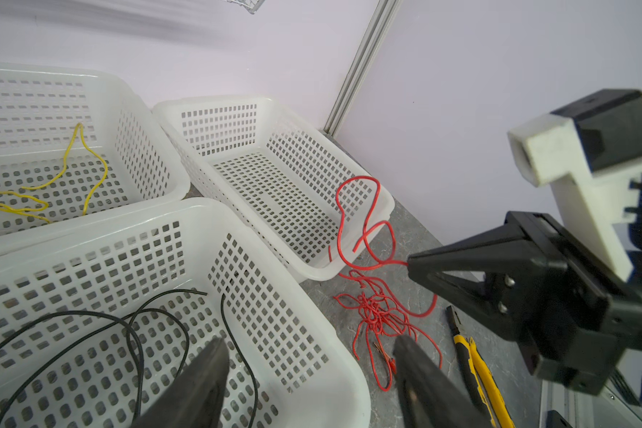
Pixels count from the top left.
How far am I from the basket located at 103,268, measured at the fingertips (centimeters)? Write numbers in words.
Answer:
Twenty-three centimetres.
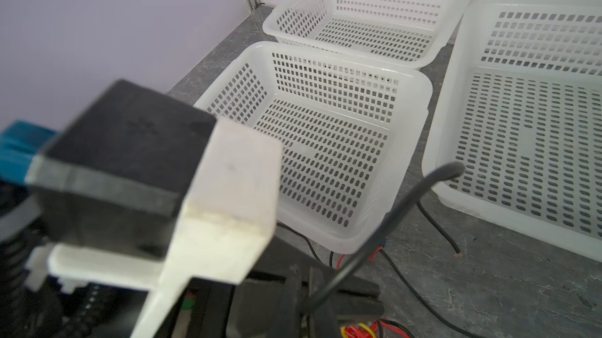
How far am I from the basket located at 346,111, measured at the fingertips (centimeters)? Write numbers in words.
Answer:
Thirty-eight centimetres.
